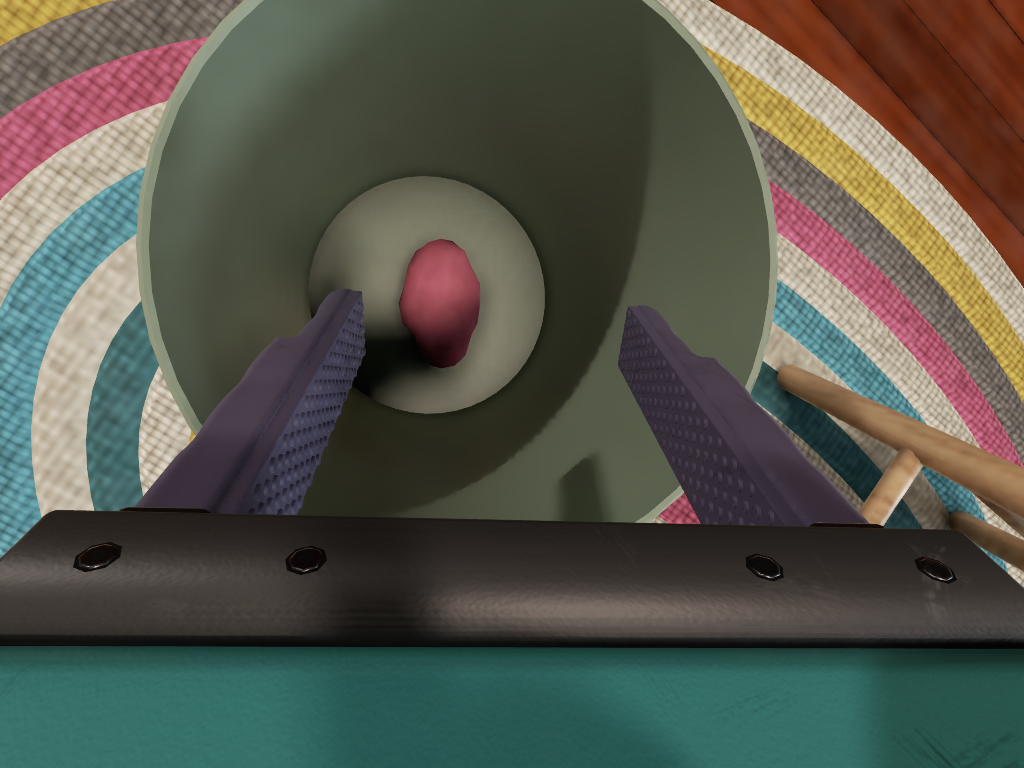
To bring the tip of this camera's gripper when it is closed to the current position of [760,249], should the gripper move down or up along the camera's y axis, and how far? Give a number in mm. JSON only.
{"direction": "up", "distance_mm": 42}

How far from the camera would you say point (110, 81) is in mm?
448

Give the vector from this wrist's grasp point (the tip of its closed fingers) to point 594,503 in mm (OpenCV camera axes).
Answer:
(47, 80, 82)

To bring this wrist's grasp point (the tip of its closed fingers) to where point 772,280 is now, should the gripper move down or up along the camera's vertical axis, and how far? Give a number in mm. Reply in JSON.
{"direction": "up", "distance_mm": 27}

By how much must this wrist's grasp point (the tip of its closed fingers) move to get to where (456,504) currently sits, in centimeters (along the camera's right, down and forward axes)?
(-2.5, 8.7, 11.2)

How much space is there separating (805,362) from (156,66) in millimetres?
660

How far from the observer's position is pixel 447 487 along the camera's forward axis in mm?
344

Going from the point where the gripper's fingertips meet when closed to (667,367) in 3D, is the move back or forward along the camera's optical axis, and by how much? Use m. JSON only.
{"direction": "back", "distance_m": 0.044}

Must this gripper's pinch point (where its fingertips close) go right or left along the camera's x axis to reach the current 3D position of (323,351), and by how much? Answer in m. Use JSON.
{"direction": "left", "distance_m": 0.044}

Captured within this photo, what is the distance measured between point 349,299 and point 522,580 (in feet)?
0.46

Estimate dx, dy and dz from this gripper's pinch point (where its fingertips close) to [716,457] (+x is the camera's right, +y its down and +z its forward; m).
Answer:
(0.052, 0.036, -0.078)

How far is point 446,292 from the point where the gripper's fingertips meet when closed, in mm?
284

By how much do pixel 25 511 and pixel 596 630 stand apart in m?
0.58

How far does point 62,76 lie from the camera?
0.44 meters

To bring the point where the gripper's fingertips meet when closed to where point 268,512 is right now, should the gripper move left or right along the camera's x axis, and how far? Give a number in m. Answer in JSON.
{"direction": "left", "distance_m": 0.040}

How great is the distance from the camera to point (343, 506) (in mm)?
267

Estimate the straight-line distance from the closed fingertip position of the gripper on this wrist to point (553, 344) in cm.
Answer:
29.8

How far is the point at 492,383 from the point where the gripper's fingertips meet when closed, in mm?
334

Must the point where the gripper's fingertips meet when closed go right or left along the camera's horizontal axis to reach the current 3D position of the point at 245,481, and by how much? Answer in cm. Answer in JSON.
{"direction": "left", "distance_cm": 4.1}

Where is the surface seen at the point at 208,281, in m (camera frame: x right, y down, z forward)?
(-0.138, -0.046, 0.260)
